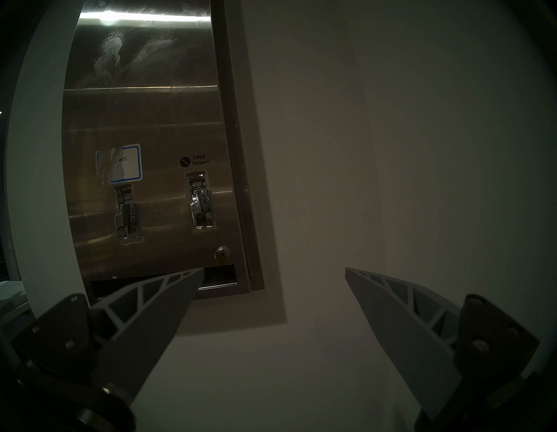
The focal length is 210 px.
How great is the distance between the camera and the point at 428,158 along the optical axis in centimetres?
39.2

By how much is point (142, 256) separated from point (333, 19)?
0.580 m

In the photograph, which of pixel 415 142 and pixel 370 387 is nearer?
pixel 415 142

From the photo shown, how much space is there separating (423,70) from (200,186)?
507 mm

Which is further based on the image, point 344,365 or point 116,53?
point 344,365

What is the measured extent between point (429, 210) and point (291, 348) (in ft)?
1.305

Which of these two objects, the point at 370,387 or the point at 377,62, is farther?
the point at 370,387

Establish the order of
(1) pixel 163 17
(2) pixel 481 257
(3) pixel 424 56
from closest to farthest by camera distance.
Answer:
(1) pixel 163 17 → (3) pixel 424 56 → (2) pixel 481 257

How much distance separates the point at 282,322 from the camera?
40.6 centimetres

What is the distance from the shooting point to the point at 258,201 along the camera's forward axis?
0.385 meters

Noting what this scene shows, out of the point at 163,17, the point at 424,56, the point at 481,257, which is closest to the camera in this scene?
the point at 163,17

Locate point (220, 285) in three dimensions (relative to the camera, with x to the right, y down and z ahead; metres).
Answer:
(-0.089, 0.115, 0.338)

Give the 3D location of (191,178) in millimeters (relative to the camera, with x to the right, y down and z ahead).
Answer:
(-130, -56, 322)

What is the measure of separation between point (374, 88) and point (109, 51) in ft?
1.635

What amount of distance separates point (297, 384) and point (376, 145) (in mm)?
525

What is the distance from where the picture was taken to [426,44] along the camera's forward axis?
371 mm

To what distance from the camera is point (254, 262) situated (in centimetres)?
38.4

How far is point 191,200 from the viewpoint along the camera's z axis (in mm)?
325

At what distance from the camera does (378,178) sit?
0.395 metres

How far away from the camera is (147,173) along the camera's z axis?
1.042 ft

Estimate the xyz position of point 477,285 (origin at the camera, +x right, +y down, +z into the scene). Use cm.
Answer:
(48.6, 17.1, 41.6)

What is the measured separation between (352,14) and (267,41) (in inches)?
7.71

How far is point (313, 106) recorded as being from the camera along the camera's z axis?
1.246 feet
